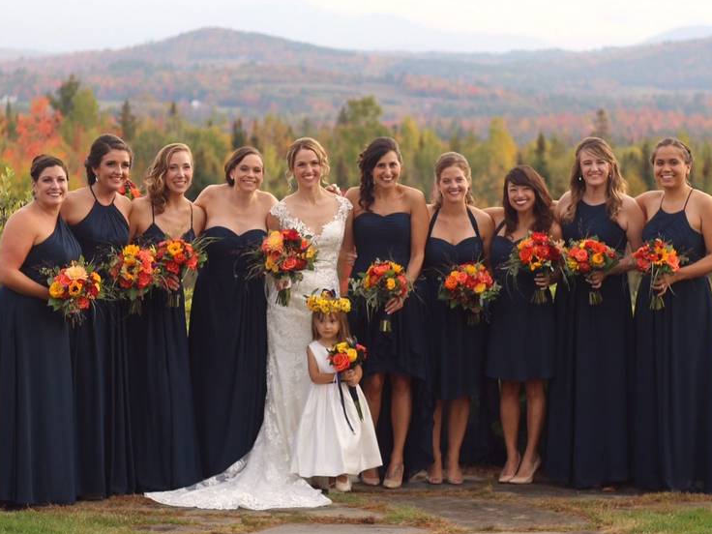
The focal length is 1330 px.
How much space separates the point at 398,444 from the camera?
1010cm

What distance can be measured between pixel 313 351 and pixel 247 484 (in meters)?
1.09

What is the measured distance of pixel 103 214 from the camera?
9.55 m

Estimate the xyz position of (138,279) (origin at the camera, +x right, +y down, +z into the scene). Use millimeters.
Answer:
(-1496, 83, 9163)

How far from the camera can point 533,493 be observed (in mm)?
9786

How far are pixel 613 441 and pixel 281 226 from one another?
297 centimetres

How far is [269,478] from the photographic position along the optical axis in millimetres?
9729

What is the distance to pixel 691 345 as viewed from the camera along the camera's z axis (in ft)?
32.0

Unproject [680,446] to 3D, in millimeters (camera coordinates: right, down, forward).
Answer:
(2376, 1314, 9756)

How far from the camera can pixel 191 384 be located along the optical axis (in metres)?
9.92

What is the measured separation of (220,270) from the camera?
993 cm

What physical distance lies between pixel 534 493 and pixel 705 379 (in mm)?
1508

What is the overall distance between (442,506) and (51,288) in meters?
3.08

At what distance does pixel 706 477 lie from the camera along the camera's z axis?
31.9ft

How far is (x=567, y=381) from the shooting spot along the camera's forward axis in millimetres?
10035

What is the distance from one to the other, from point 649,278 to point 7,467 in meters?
4.72

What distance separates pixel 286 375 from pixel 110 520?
6.67ft

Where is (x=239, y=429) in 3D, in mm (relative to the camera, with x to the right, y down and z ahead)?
(-875, 1216, 9980)
